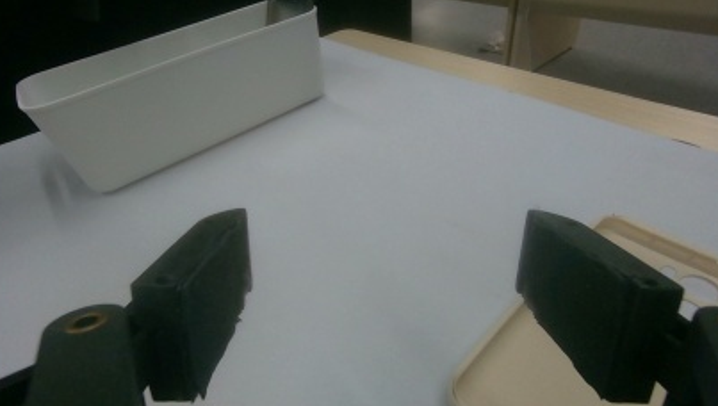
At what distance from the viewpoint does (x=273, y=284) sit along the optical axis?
25.6 centimetres

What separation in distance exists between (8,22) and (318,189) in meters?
0.72

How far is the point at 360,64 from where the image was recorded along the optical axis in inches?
20.12

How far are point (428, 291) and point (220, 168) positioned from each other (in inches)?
9.22

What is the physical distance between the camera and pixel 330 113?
422mm

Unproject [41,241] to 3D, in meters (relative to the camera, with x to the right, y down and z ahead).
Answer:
(-0.265, 0.032, 0.315)

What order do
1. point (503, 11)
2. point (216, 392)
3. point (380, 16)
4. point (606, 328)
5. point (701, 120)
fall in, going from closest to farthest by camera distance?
point (606, 328)
point (216, 392)
point (701, 120)
point (380, 16)
point (503, 11)

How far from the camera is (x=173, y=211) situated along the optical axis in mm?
326

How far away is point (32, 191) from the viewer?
374 millimetres

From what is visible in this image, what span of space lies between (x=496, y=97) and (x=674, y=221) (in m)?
0.20

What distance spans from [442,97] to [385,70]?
0.340 feet

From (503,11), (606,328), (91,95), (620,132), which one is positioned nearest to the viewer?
(606,328)

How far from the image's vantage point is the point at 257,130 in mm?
410

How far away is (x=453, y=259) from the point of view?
0.25 meters

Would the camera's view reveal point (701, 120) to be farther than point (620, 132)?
Yes

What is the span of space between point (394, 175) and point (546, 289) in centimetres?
24.3

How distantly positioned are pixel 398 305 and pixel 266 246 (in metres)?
0.11

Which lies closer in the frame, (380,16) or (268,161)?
(268,161)

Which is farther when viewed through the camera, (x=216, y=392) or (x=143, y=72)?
(x=143, y=72)

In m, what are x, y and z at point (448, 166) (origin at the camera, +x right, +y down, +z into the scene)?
(0.075, -0.031, 0.329)

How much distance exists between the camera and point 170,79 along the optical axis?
33.5cm

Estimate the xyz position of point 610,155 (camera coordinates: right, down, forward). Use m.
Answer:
(0.202, -0.038, 0.315)

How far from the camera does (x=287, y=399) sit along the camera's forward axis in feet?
0.65
